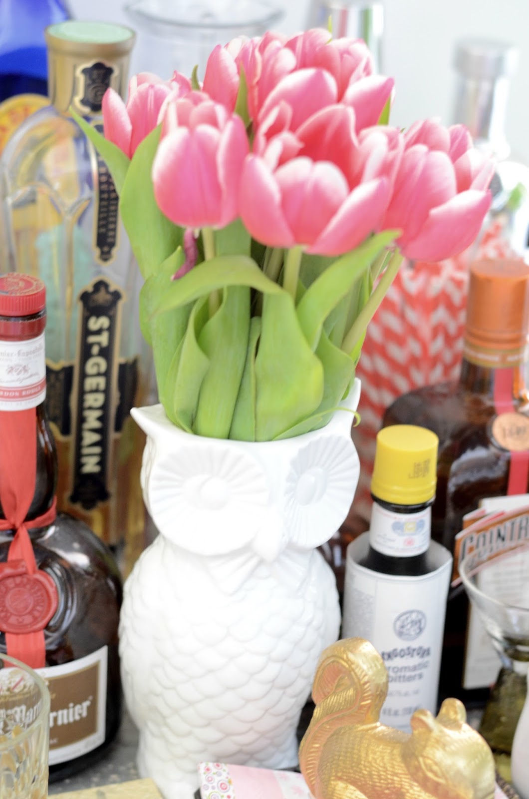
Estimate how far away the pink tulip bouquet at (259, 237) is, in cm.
76.9
